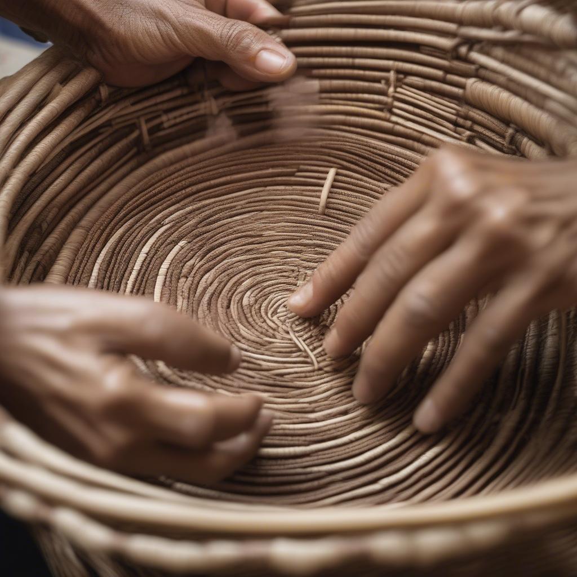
Let me know the depth of the light colored straw piece at [327, 191]. Measure in cm. Spell it out. forty-three centimetres
Report the depth value at the spot at [252, 150]. Measure in cm. Spell it out. forty-five centimetres
How far away from the viewer does the spot at [486, 364] sit (cm)? Spell it out. twenty-nine centimetres
